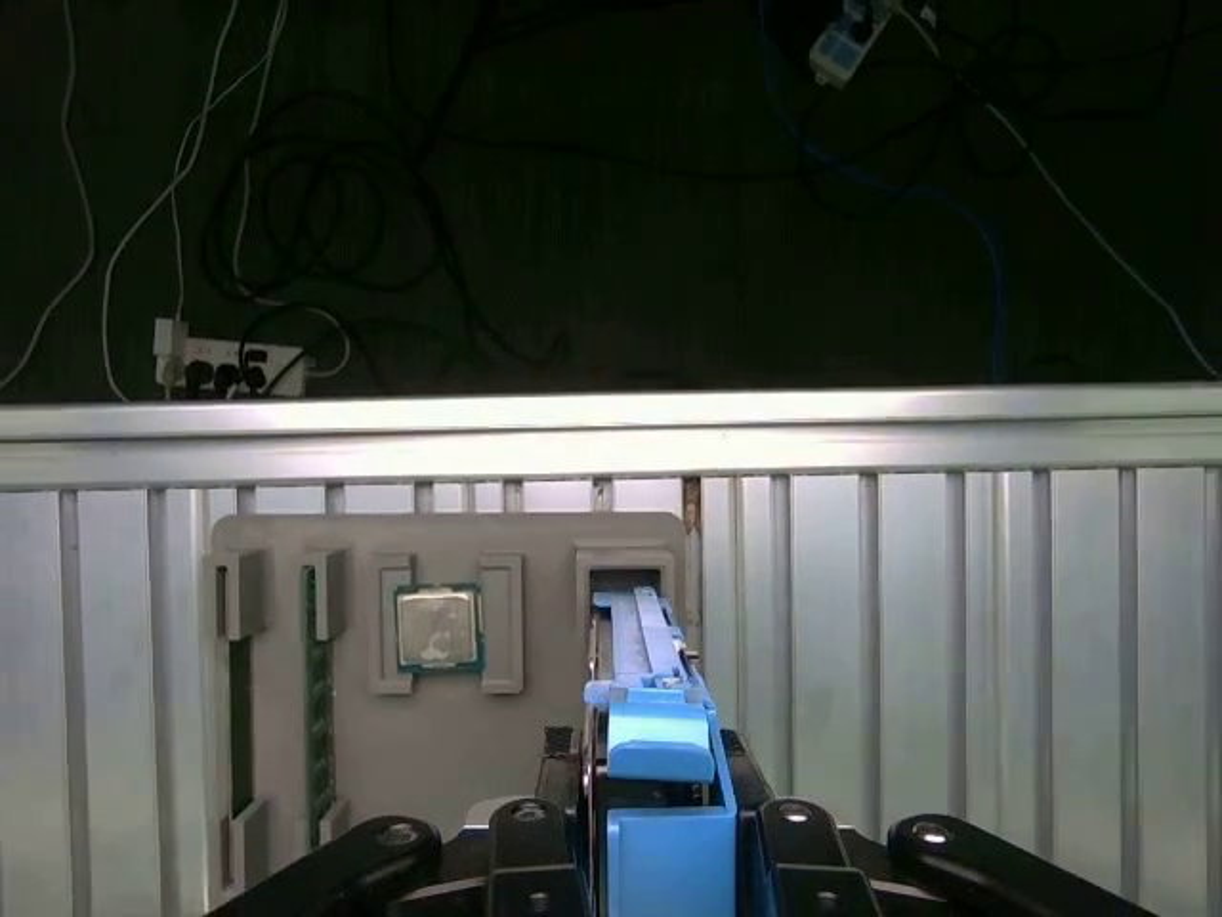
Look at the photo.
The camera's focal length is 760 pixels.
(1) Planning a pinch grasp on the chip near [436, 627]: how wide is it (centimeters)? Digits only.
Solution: 3.4
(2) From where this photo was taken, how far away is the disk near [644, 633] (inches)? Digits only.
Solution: 7.6
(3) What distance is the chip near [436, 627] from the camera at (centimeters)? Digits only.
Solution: 31.8
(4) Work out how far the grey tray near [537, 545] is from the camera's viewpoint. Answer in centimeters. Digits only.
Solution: 33.0
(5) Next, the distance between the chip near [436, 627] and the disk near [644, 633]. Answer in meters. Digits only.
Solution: 0.151
